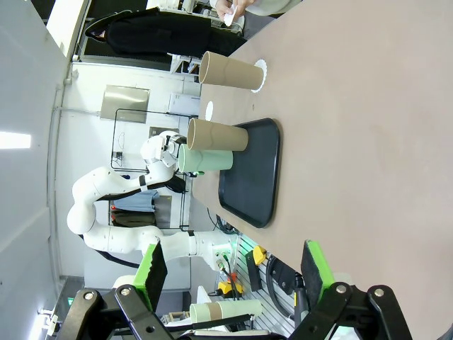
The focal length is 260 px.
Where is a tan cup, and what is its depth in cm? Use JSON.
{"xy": [219, 70], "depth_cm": 59.4}
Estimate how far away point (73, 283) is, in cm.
387.5
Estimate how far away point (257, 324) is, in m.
0.86
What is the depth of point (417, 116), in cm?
26.0
